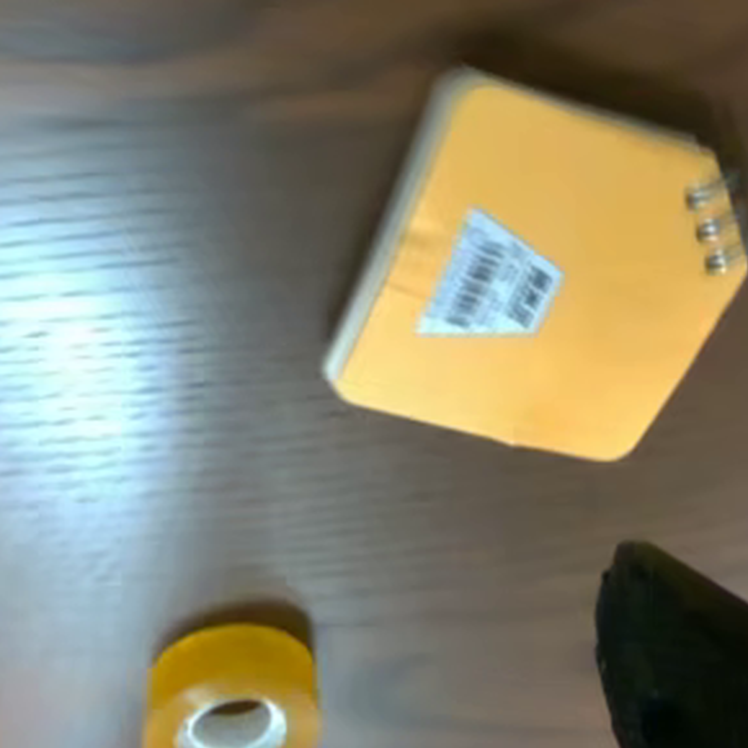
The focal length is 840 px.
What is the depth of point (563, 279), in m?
0.186
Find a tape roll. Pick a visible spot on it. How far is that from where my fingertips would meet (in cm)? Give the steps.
Where the fingertips would meet: at (276, 610), depth ≈ 9.5 cm
Tape roll: at (230, 679), depth ≈ 24.9 cm
Ahead = object depth - fingertip depth = 24.9 - 9.5 = 15.4 cm
Right of the fingertips ≈ -1.4 cm
Down from the fingertips ≈ 7.7 cm
Distance = √(ahead² + right² + down²) = √(15.4² + (-1.4)² + 7.7²) = 17.3 cm
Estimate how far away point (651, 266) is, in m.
0.186
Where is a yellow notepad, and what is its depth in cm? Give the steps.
Position in the image: (558, 264)
Edge pixels: (499, 439), (599, 111)
Size in pixels = √((599 - 499)² + (439 - 111)²) = 343 px
Actual size ≈ 8.2 cm
Depth = focal length · actual size / size in pixels = 840 · 8.2 / 343 = 20.1 cm
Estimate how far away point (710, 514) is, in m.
0.250
